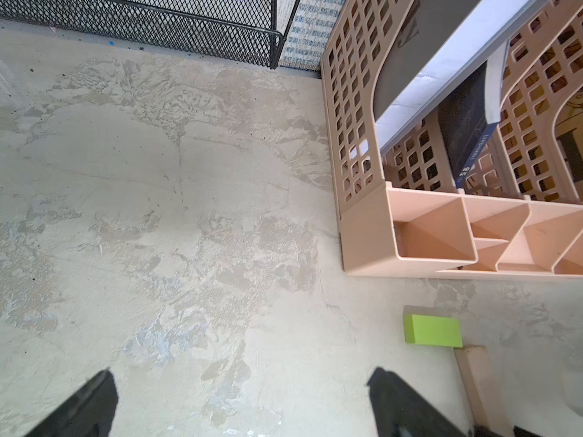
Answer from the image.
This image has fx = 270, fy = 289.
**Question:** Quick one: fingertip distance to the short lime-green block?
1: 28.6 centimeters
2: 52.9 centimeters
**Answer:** 1: 28.6 centimeters

